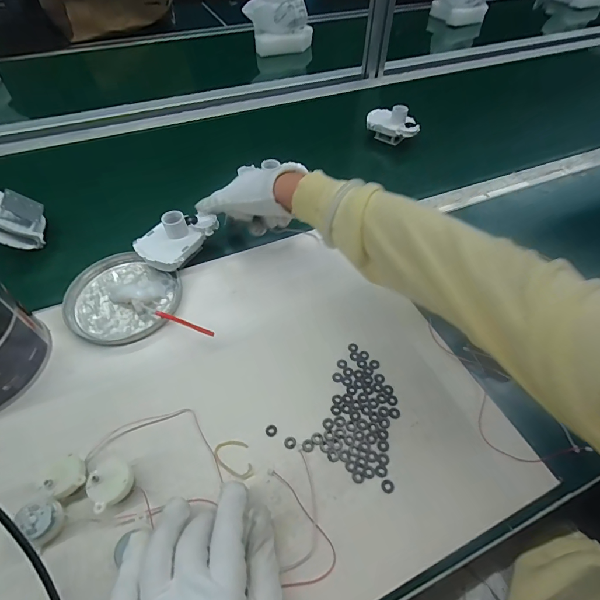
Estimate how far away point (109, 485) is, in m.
0.270
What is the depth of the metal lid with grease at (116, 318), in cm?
41.9
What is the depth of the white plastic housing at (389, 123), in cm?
64.6
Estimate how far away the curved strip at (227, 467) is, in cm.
30.8
